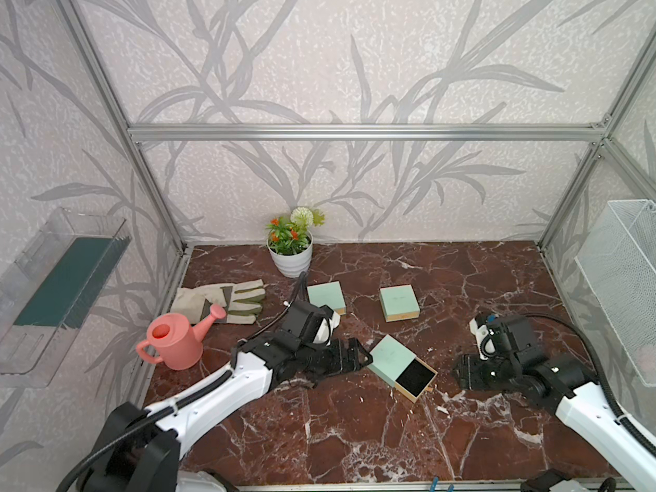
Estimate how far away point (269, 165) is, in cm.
105.7
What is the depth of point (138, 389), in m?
0.949
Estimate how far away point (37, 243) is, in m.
0.709
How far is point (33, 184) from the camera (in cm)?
69.9
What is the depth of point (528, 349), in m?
0.607
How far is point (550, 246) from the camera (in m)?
1.247
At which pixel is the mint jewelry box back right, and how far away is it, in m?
(399, 303), 1.055 m
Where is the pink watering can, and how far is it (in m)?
(172, 340), 0.879 m
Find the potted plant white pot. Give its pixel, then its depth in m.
(298, 265), 1.100 m
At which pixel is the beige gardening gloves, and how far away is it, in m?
(242, 302), 1.084 m
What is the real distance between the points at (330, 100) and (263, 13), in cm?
22.2
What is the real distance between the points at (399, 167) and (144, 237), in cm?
74.5
